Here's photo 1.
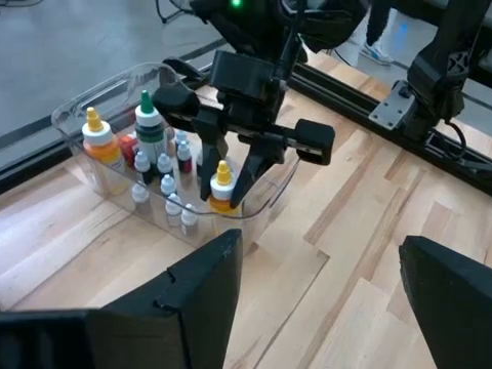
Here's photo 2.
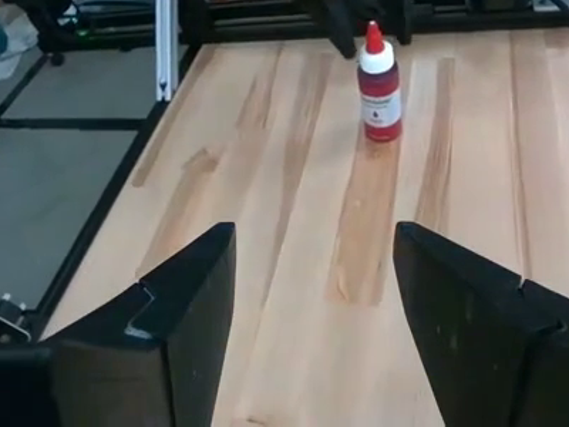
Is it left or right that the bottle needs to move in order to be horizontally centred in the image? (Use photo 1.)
right
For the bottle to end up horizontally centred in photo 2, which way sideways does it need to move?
left
